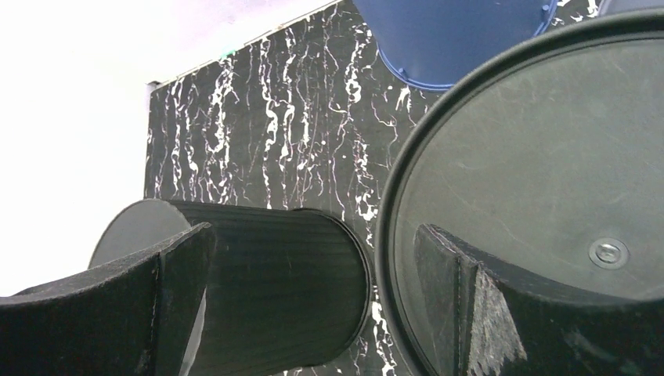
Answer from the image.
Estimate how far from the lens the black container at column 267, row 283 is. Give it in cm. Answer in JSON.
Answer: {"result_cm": 33.8}
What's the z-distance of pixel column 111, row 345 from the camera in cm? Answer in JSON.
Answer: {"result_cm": 7.7}
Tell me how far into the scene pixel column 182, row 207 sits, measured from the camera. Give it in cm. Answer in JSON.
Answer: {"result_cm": 30.4}
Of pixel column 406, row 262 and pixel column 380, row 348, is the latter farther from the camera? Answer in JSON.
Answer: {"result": true}
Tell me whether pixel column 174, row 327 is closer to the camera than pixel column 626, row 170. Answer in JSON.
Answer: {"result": true}
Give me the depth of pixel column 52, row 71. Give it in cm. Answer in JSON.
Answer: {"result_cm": 70.2}
